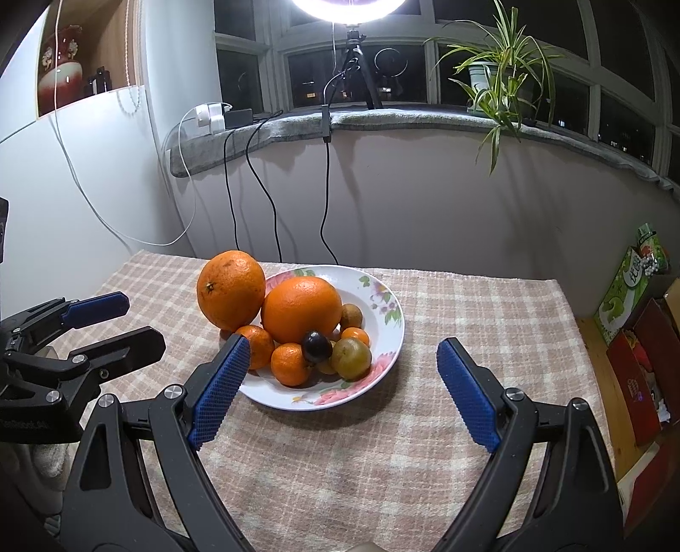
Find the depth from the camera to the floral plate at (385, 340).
22.3 centimeters
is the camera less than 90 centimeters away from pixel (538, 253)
yes
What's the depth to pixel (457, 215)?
44.9 centimeters
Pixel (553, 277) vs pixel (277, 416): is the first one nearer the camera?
no
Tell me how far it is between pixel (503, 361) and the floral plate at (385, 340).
12.4 centimeters
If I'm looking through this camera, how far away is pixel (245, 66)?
82.3 centimeters
